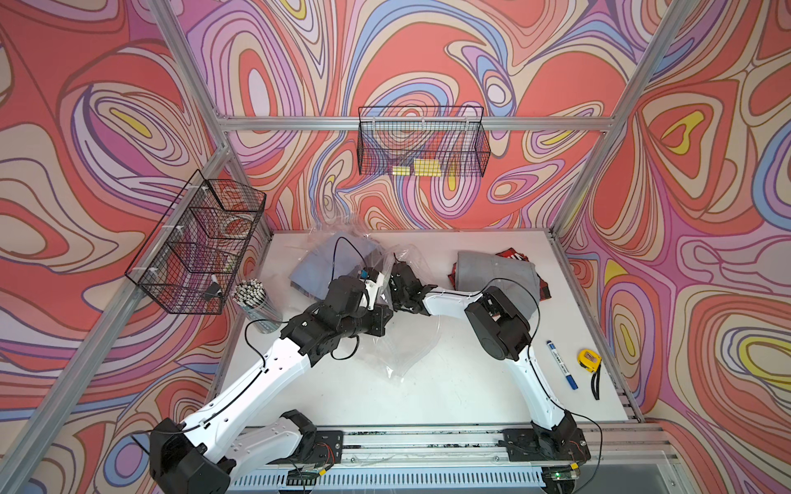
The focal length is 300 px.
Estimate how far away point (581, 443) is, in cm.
74.8
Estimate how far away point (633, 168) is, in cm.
85.9
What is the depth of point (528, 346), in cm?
61.6
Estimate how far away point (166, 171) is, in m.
0.721
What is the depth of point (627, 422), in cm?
80.6
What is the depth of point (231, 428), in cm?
41.2
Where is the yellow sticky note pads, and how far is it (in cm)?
(422, 168), 84.7 cm
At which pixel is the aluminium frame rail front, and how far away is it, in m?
(624, 445), 0.769 m
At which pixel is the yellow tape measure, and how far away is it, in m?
(587, 359), 0.869 m
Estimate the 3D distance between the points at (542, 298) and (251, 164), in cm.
108.0
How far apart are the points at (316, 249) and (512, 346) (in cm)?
69.6
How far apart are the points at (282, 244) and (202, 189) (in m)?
0.450
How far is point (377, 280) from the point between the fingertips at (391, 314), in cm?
11.5
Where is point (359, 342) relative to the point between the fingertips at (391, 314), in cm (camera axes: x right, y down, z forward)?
-6.9, 4.5, -9.0
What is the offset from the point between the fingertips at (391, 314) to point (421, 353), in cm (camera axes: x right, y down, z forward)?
8.0, 12.0, 7.6
